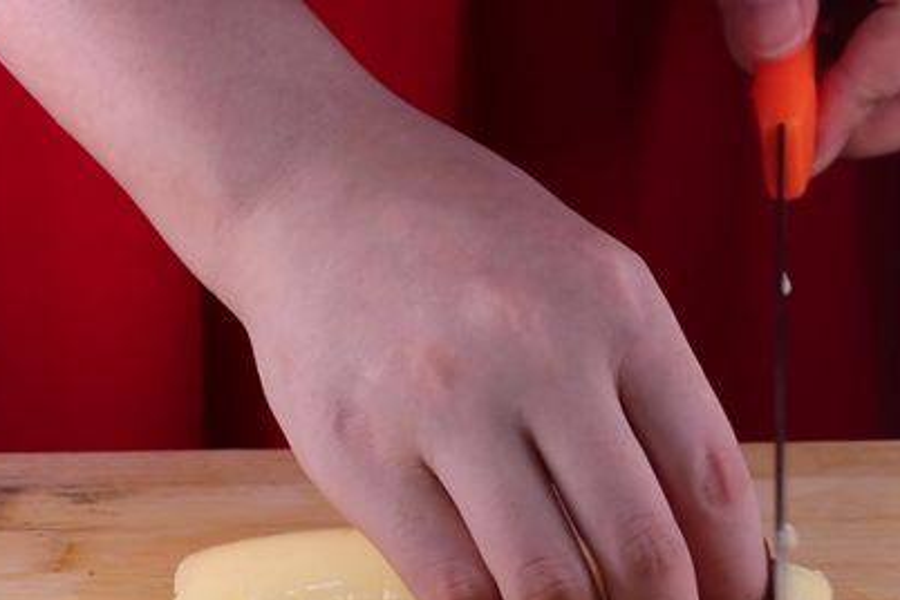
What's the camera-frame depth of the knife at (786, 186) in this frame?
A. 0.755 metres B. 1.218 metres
A
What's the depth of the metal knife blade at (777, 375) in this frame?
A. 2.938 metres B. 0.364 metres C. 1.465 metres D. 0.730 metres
D
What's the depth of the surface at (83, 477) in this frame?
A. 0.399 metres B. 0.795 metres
B
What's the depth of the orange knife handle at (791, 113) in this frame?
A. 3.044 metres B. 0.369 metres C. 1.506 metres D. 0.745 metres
D
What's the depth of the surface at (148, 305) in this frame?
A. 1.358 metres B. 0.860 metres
B
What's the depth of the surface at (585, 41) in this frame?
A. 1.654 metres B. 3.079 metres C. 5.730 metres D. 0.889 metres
D
